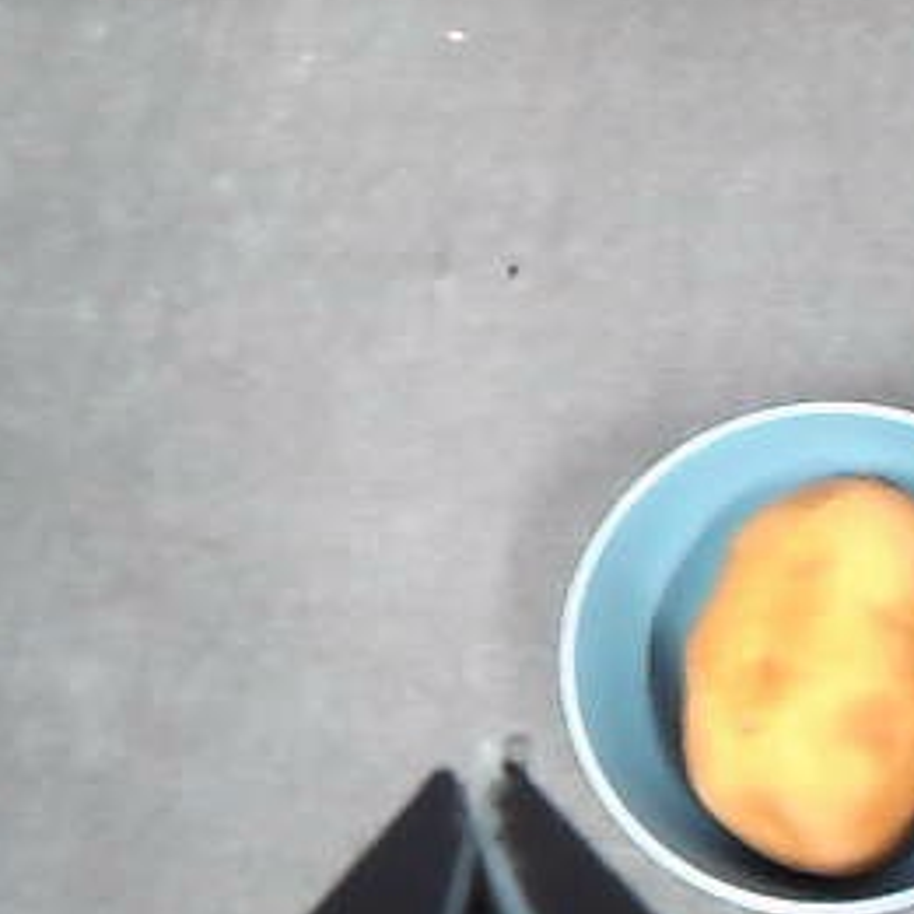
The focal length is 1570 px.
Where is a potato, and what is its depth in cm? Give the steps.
Location: (824, 646)
Endpoints: (822, 485), (822, 870)
Size in the image = 870 − 485 = 385 px
Actual size ≈ 9.1 cm
Distance from the camera = focal length × actual size / size in the image = 1570 × 9.1 / 385 = 37.1 cm
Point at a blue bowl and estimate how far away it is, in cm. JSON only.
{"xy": [653, 558], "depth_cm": 40.0}
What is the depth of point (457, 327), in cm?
48.7
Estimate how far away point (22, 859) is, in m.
0.472
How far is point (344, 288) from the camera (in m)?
0.506
